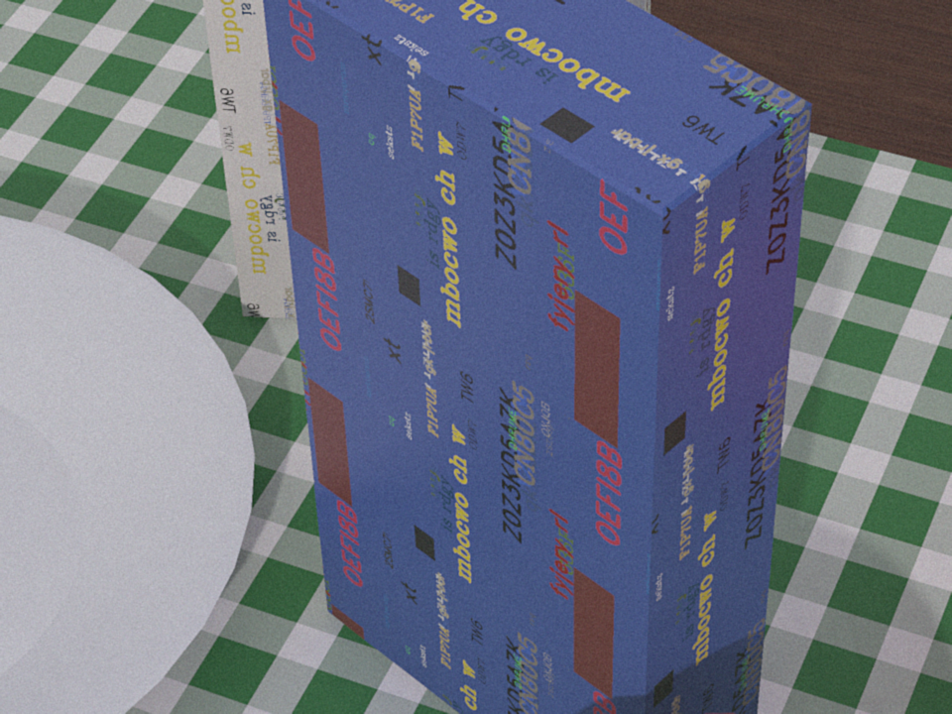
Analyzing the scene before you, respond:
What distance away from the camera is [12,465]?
0.597m

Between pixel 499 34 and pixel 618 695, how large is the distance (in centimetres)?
13.7

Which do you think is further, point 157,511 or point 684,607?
point 157,511

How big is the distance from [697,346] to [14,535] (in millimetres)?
213

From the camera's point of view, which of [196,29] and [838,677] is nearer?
[838,677]

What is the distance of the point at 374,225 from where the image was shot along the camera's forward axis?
462 mm

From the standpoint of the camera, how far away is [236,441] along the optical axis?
574mm

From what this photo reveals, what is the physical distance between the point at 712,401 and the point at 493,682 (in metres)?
0.111

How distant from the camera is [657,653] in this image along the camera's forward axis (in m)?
0.479

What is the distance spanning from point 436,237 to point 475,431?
45 millimetres

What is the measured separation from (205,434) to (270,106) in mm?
76

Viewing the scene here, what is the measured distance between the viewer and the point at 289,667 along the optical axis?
0.559m

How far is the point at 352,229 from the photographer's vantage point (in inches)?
18.43

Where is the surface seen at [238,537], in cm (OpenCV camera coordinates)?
(-5.1, 3.9, 55.4)

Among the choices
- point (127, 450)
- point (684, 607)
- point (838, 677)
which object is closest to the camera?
point (684, 607)

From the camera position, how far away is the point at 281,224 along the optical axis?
61.0cm

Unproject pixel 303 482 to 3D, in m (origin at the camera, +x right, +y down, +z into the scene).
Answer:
(-0.040, 0.029, 0.596)

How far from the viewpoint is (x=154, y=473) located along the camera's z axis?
0.583 metres

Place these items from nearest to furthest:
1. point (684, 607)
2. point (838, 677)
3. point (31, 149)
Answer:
point (684, 607) < point (838, 677) < point (31, 149)

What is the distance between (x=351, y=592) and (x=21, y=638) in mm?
74

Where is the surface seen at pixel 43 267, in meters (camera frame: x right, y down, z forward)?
(-0.104, -0.022, 0.620)

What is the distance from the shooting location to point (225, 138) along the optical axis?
592 millimetres
